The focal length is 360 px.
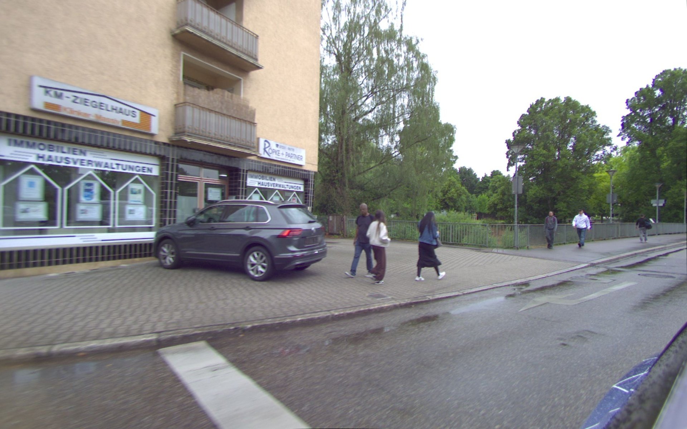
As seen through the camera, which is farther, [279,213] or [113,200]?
[113,200]

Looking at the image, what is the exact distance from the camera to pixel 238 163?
39.2 feet

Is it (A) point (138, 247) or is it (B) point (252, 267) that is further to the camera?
(A) point (138, 247)

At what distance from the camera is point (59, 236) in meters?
7.94

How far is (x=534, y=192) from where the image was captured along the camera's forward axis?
53.5m

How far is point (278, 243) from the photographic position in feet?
23.2

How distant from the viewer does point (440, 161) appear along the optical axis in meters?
28.0

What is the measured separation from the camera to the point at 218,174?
14.2 m

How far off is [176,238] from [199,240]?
69 centimetres

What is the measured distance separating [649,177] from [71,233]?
75.4 meters

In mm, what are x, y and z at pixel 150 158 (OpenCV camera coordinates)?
(-5158, -1370, 9699)

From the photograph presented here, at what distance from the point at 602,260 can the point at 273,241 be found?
36.8 feet

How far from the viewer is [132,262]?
923 centimetres

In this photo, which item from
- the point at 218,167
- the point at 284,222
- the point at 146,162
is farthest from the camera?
the point at 218,167

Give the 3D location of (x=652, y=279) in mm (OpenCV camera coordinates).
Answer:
(7633, 1625, 8649)

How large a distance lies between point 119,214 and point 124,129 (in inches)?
87.5

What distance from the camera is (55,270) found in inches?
308

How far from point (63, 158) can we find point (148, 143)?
1902 mm

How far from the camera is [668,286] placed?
7.75 metres

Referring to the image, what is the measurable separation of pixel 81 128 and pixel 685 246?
26.0 metres

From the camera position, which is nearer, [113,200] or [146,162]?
[113,200]

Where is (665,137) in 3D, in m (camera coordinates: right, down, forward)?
(45.40, -9.77, 49.34)

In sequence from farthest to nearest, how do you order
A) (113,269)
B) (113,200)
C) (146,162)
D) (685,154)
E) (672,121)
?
(672,121)
(685,154)
(146,162)
(113,200)
(113,269)
